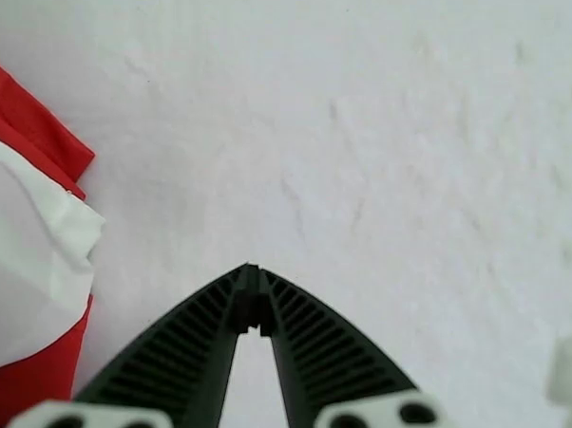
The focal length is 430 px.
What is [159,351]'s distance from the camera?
0.093 metres

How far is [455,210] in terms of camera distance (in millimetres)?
182

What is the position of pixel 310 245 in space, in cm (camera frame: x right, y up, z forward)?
(1.0, -1.4, 18.5)

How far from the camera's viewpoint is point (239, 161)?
18.4 centimetres

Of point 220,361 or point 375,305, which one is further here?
point 375,305

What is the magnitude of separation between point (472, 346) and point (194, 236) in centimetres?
12.8

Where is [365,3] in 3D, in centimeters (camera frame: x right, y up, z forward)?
(3.3, 8.7, 17.9)

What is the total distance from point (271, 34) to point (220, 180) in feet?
0.213

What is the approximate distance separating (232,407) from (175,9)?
17.4cm

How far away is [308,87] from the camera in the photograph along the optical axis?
0.596ft

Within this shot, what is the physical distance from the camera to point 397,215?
7.20 inches

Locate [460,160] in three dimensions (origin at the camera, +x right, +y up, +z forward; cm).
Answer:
(7.3, 2.2, 18.1)

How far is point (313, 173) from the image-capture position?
18.3 cm

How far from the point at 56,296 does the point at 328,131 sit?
12.6 centimetres

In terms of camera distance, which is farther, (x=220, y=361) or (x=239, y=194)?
(x=239, y=194)

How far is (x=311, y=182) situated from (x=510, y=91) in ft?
0.294

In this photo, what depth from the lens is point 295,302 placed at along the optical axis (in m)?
0.113

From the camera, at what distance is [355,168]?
18.3cm

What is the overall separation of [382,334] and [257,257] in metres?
0.063

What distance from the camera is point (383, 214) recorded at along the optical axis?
18.3 cm
